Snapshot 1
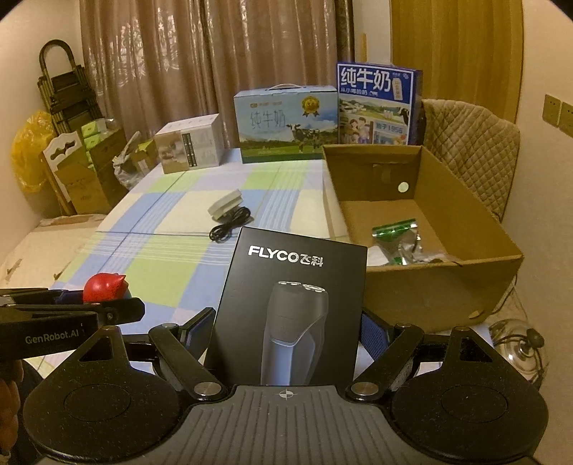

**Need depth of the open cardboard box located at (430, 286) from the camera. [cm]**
24.0

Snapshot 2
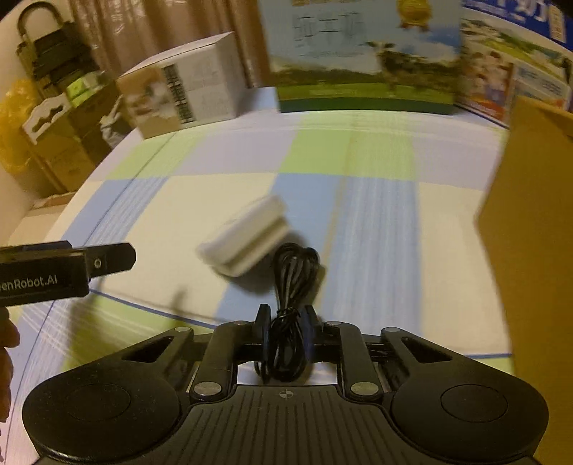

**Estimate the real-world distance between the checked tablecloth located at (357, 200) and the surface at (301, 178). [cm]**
6.4

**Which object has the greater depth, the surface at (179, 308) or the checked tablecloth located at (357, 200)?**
checked tablecloth located at (357, 200)

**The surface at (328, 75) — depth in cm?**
31.0

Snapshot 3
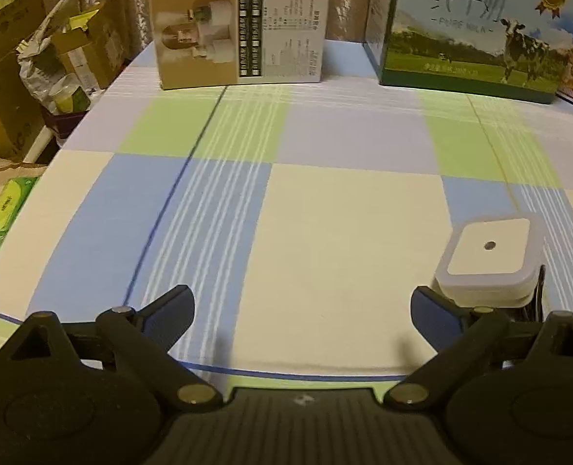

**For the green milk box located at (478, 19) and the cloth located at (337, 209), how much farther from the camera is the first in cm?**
4.5

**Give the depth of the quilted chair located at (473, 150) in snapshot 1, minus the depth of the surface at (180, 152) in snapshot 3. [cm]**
36.1

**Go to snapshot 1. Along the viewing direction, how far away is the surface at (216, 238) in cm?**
48.3

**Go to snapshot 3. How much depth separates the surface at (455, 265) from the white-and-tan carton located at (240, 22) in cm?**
10.9

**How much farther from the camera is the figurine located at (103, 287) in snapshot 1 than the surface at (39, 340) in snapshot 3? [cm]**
9.4

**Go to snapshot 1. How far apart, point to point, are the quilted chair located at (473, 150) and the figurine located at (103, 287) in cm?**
94.9

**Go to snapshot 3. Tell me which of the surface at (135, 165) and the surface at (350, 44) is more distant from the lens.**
surface at (350, 44)

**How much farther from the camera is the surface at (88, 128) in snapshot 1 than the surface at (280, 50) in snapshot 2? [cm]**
85.8

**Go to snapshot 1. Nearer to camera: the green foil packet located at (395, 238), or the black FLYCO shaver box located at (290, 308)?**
black FLYCO shaver box

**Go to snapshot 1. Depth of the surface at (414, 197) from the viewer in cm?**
53.7

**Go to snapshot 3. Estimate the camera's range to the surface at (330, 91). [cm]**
37.0

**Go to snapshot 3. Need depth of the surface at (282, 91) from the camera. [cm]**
36.7

